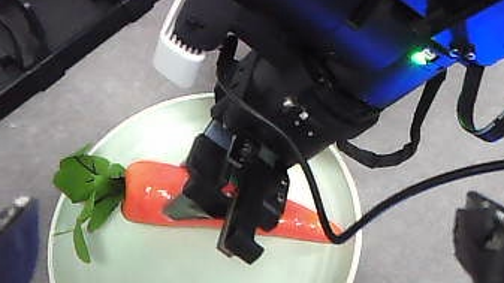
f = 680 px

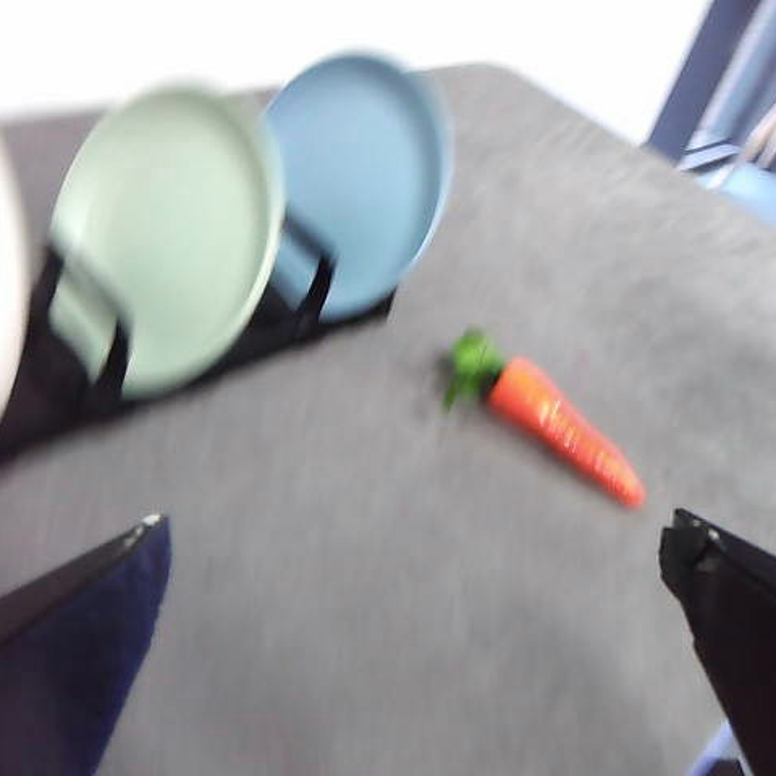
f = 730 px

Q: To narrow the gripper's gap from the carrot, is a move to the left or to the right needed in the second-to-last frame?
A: Left.
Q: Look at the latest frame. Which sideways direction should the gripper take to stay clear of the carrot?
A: Left.
